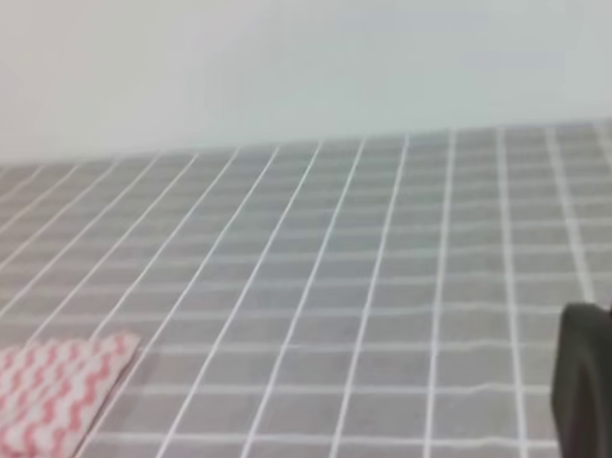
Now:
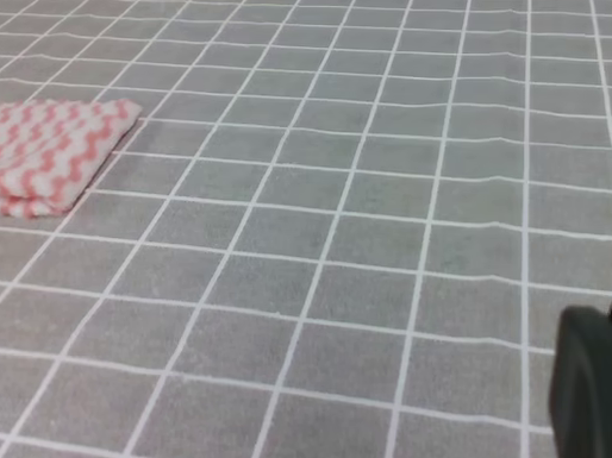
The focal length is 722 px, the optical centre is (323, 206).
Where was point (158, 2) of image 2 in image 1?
[156, 224]
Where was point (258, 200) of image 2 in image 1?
[257, 431]
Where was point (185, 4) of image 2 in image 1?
[182, 221]
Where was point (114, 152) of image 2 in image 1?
[114, 389]
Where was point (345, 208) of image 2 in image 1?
[344, 433]
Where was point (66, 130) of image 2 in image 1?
[67, 373]
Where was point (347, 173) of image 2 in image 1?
[342, 393]
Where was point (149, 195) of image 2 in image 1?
[148, 436]
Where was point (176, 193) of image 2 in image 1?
[175, 430]
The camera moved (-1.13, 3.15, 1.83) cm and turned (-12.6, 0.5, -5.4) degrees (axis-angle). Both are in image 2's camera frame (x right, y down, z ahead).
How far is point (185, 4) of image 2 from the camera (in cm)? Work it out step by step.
Match in image 1: (182, 221)
Lens distortion: small
Without the rotation = (182, 221) rotated by (12.6, -0.5, 5.4) degrees = (179, 46)
Shift in y = 46 - 4 = 42 px
Pixels from centre = 46 - 206 = -160 px
Depth = (focal length * move down - pixels from centre * move ahead) / shift = (722 * 3.15 - (-160) * 1.83) / 42 = (2274.3 - (-292.8)) / 42 = 2567.1 / 42 = 61.1 cm
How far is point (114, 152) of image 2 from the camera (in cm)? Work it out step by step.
Match in image 1: (114, 389)
Lens distortion: small
Without the rotation = (114, 389) rotated by (12.6, -0.5, 5.4) degrees = (104, 207)
Shift in y = 207 - 152 = 55 px
Pixels from centre = 207 - 206 = 1 px
Depth = (focal length * move down - pixels from centre * move ahead) / shift = (722 * 3.15 - 1 * 1.83) / 55 = (2274.3 - 1.83) / 55 = 2272.47 / 55 = 41.3 cm
